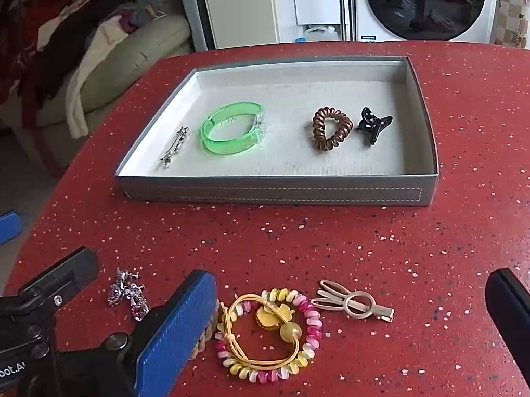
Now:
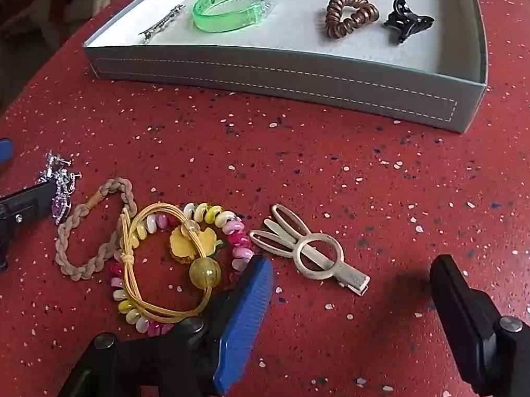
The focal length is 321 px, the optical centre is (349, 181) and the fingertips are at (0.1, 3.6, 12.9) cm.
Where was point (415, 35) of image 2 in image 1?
[381, 133]
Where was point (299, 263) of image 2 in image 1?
[349, 312]
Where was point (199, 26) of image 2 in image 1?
[211, 149]
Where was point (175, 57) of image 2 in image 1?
[208, 185]
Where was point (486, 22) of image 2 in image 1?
[429, 105]
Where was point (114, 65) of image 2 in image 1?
[149, 191]
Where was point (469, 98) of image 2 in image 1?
[430, 184]
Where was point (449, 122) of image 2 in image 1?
[418, 201]
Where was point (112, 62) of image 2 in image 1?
[146, 188]
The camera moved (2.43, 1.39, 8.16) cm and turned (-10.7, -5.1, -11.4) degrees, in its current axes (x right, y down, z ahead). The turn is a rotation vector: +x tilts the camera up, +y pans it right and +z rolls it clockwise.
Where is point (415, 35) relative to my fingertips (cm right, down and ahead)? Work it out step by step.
Match in image 1: (381, 133)
Lens distortion: too large to triangulate
Estimated depth ≈ 22.0 cm
Right of the camera ≈ 5.0 cm
Down from the camera ≈ -11.0 cm
Offset = (right, down, depth) − fingertips = (5.0, -11.0, 22.0) − (0.1, 3.6, 12.9) = (4.9, -14.6, 9.1) cm
Would the fingertips close on that exact spot? no
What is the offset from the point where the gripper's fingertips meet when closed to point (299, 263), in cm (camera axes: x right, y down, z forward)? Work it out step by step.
Match in image 1: (349, 312)
Lens distortion: small
Without the rotation = (349, 312) rotated by (10.7, 5.1, 11.4) degrees = (358, 247)
Parallax in x = 358 − 299 = 59 px
Pixels from centre = 358 − 349 = 9 px
Depth = (focal length × move right − pixels from centre × move ahead) ÷ parallax = (321 × 2.43 − 9 × 8.16) ÷ 59 = (780.03 − 73.44) ÷ 59 = 706.59 ÷ 59 = 12.0 cm
Right of the camera = (x − centre x) × depth ÷ focal length = (299 − 349) × 12.0 ÷ 321 = -1.9 cm
Down from the camera = (y − centre y) × depth ÷ focal length = (263 − 181) × 12.0 ÷ 321 = 3.1 cm
Offset = (right, down, depth) − fingertips = (-1.9, 3.1, 12.0) − (0.1, 3.6, 12.9) = (-2.0, -0.5, -0.9) cm
Would the fingertips close on that exact spot? maybe
